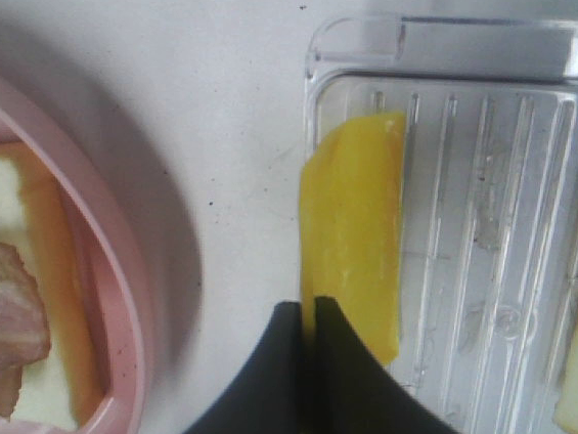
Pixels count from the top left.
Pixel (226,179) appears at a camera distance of 18.3 cm.
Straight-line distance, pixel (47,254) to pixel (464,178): 14.4 cm.
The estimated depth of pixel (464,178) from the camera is 17.2 cm.
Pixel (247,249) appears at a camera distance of 19.1 cm.
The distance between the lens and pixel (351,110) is 16.7 cm.
